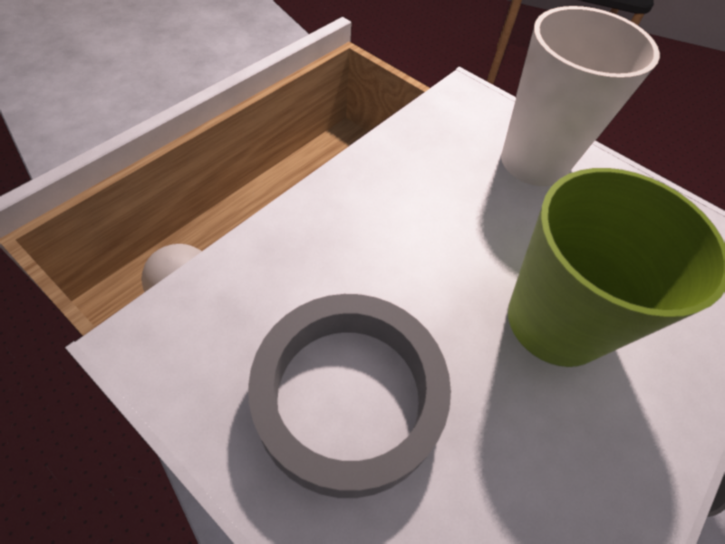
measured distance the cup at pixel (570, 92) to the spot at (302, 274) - 8 inches.
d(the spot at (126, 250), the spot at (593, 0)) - 65 inches.
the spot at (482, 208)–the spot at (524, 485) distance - 7 inches.
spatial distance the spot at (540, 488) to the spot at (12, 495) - 48 inches.
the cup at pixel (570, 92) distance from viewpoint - 11 inches.
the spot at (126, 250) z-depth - 16 inches.
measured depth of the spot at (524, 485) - 9 inches.
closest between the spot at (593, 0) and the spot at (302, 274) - The spot at (302, 274).
